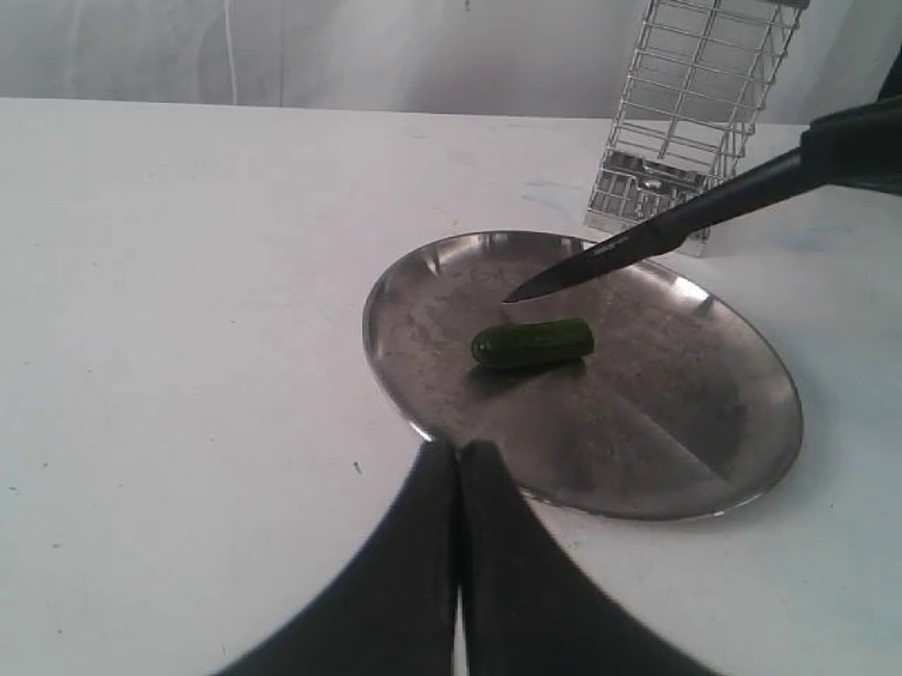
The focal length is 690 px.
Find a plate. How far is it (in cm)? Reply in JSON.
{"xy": [674, 423], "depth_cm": 38.9}
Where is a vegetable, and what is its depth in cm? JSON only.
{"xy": [509, 345], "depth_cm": 39.3}
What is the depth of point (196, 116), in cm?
64.9
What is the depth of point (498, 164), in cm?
65.9
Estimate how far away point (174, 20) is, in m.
0.698
